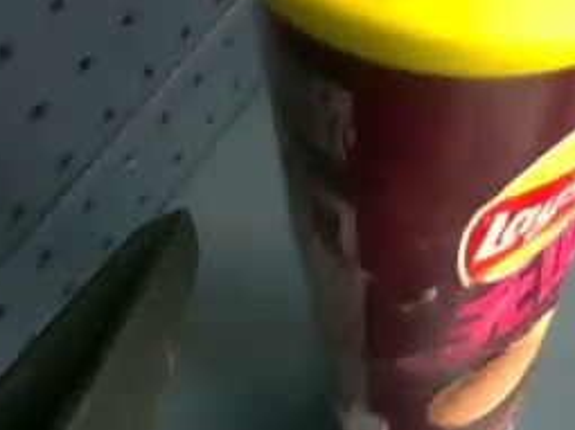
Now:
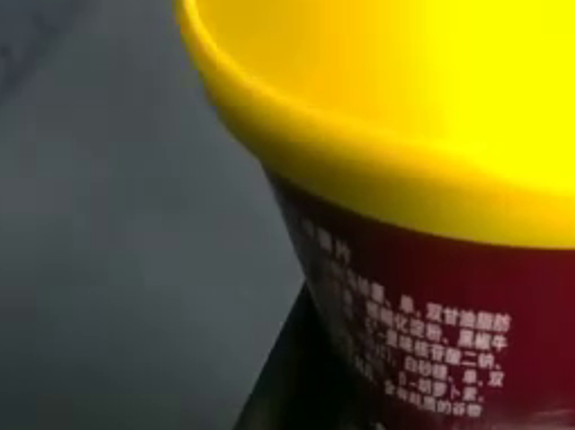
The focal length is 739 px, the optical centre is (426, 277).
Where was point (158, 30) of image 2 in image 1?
hidden
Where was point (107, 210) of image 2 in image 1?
hidden
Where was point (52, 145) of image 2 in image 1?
hidden
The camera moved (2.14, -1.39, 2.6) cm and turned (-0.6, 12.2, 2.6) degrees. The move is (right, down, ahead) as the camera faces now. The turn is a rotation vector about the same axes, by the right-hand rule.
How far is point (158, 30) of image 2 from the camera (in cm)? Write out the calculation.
Same point in image 1: hidden, so can't triangulate
Estimated depth: about 35.3 cm
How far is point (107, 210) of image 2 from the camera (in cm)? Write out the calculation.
Same point in image 1: hidden, so can't triangulate
Estimated depth: about 29.4 cm
